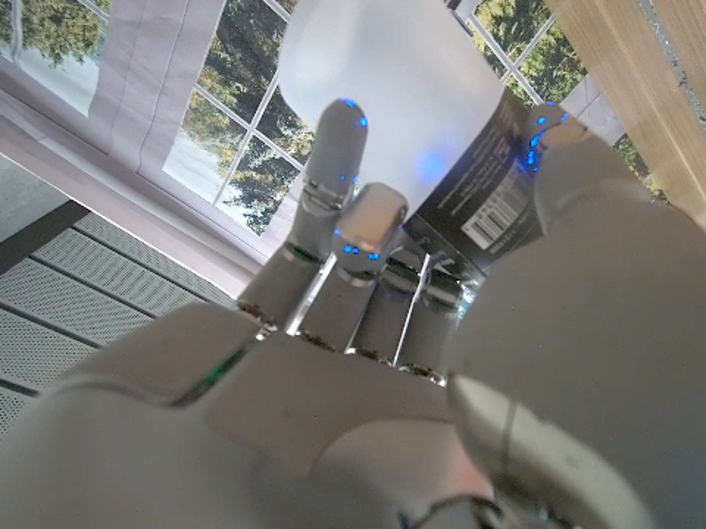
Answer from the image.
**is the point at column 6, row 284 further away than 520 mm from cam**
yes

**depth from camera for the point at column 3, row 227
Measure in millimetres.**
1280 mm

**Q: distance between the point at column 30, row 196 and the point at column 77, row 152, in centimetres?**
73.9 cm

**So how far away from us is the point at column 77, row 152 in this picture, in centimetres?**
77.5 cm

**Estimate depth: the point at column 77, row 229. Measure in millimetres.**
1480 mm

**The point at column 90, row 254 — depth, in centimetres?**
146.7 cm

